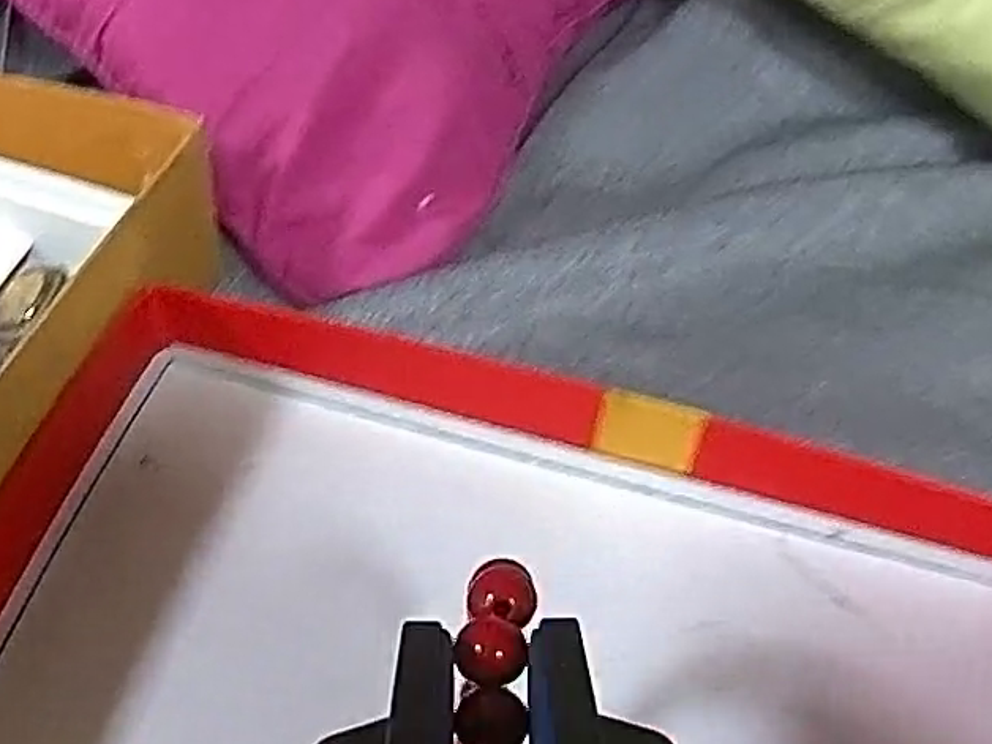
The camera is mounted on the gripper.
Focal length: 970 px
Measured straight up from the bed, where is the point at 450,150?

1.7 centimeters

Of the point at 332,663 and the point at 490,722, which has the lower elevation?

the point at 332,663

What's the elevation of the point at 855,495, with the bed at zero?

2.3 centimeters

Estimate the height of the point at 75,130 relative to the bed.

4.1 centimeters

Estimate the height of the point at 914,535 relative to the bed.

1.6 centimeters

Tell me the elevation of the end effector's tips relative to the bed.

8.5 centimeters

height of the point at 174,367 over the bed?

0.0 centimeters

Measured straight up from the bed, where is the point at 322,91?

4.3 centimeters

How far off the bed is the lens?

20.8 centimeters

